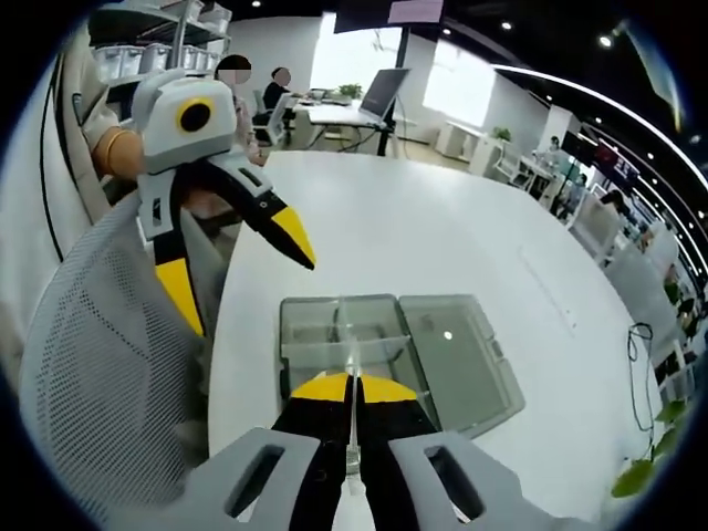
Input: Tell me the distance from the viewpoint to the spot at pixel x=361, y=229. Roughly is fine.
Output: 40 centimetres
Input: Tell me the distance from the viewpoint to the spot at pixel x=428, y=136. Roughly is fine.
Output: 417 centimetres
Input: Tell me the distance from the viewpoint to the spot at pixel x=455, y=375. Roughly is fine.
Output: 20 centimetres
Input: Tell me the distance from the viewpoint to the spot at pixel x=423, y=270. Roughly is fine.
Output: 34 centimetres
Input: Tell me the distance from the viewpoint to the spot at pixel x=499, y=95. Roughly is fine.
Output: 331 centimetres
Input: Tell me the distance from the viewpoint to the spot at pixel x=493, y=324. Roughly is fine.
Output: 29 centimetres
